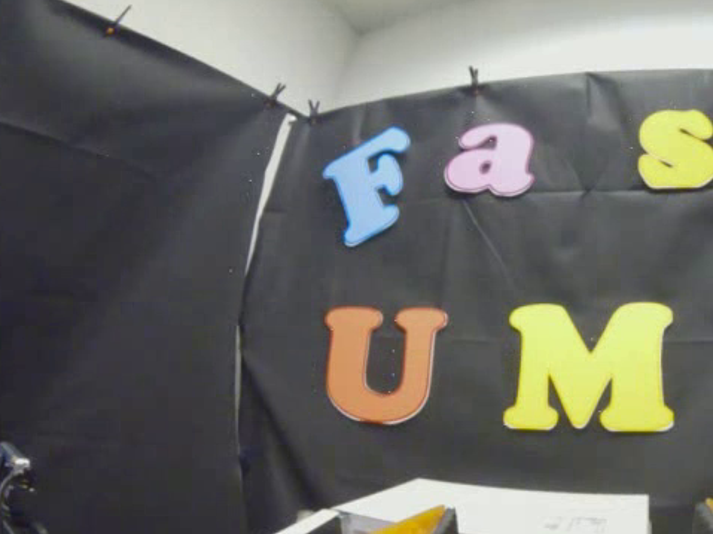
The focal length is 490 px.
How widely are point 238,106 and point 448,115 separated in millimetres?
743

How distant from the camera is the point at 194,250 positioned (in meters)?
1.367

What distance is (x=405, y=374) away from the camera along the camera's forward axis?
1.055 meters

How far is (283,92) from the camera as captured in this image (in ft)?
5.488

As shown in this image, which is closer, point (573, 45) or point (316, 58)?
point (573, 45)

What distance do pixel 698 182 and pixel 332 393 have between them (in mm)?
1024

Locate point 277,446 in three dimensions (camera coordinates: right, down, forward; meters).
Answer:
(-0.234, 0.497, 1.149)

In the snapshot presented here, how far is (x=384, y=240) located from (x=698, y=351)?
0.796 m

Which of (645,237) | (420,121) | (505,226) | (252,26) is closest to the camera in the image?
(645,237)

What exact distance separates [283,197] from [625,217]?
3.127 ft

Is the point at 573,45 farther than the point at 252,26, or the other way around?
the point at 252,26

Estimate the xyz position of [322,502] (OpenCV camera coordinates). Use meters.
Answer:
(-0.127, 0.610, 1.023)

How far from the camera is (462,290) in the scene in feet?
3.516

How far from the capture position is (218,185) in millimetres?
1447

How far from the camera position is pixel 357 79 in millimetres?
2201

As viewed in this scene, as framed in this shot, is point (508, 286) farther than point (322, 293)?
No

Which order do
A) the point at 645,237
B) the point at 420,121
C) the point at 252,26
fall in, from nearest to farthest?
1. the point at 645,237
2. the point at 420,121
3. the point at 252,26

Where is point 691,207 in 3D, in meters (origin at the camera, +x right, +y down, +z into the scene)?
(0.703, -0.172, 0.842)

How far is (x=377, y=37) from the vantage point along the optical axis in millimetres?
2304

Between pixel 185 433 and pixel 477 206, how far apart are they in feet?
3.294

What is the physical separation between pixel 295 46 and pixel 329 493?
6.852 ft

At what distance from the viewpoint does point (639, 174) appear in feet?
3.111

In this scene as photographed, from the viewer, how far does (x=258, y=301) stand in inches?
51.56
